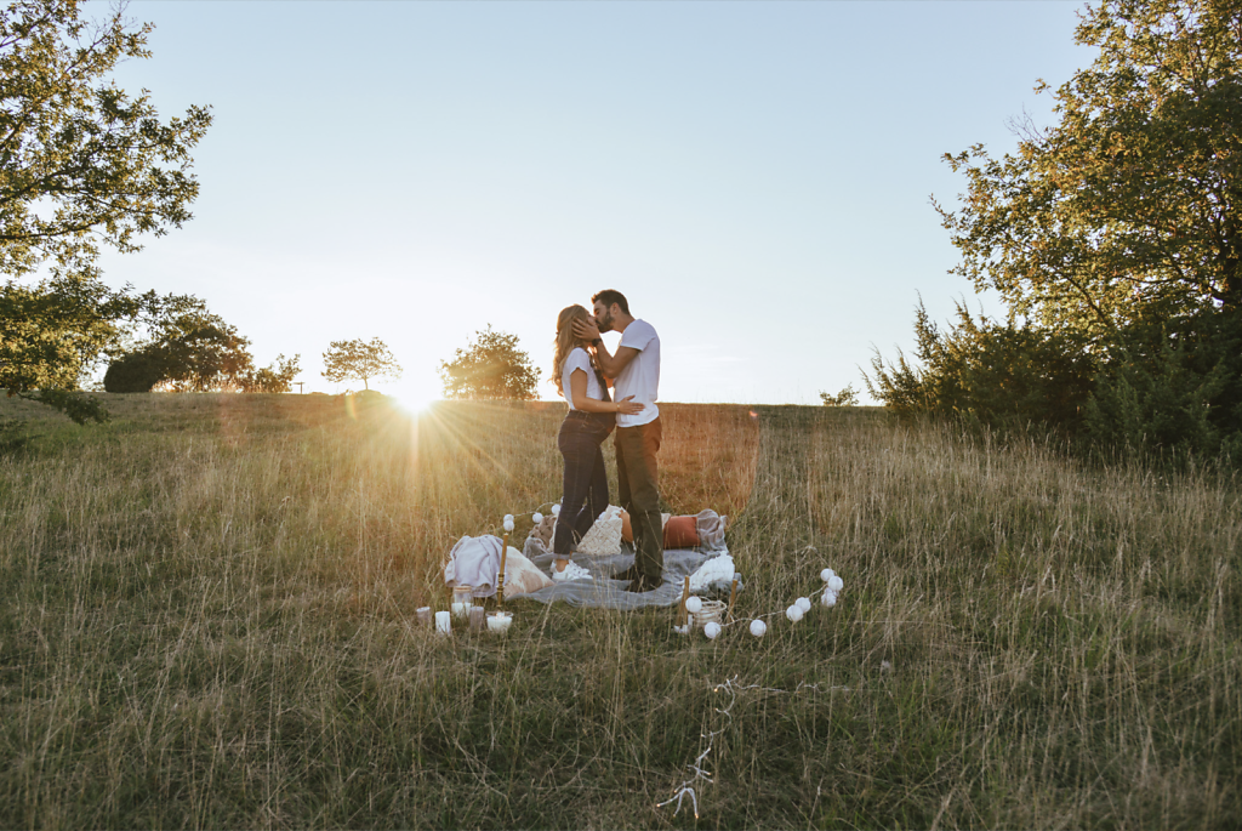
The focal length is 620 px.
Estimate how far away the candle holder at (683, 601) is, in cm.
449.8
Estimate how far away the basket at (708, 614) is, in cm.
444.1
